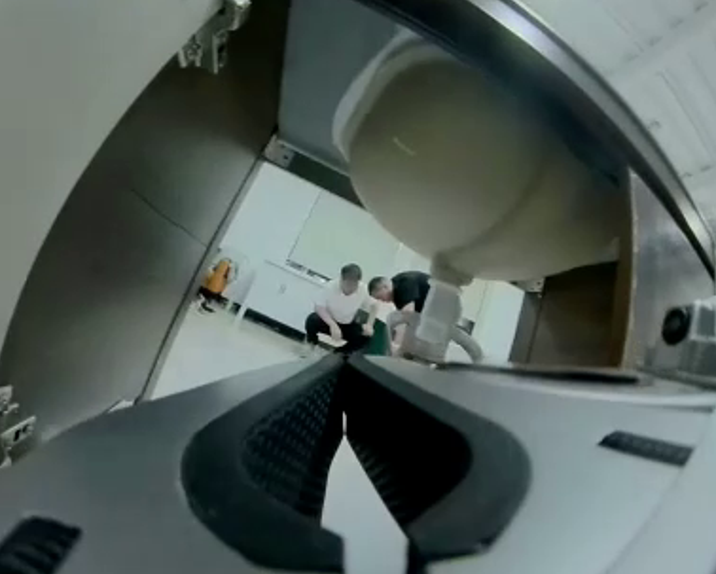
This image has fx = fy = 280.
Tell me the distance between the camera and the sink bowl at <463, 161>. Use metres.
~0.289 meters

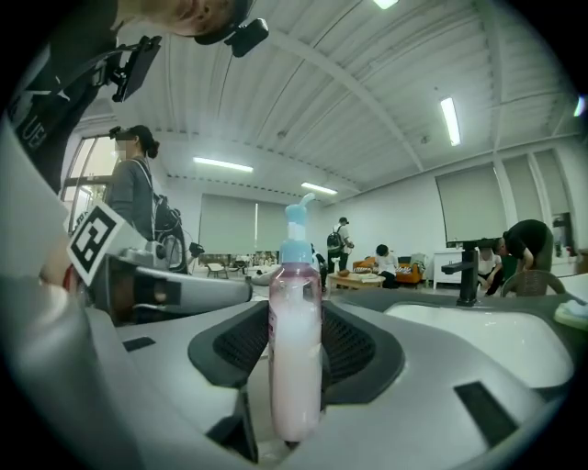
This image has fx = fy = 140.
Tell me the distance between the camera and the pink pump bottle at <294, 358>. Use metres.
~0.077 meters

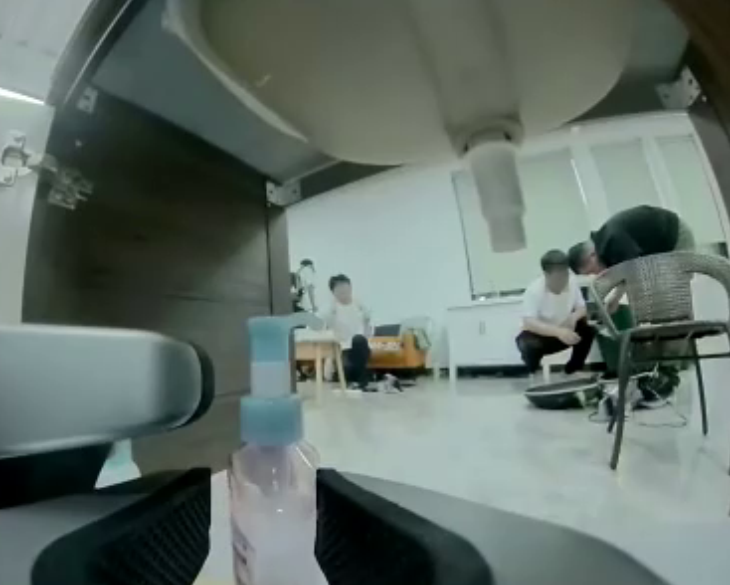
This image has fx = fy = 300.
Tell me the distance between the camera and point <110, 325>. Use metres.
~0.244 meters

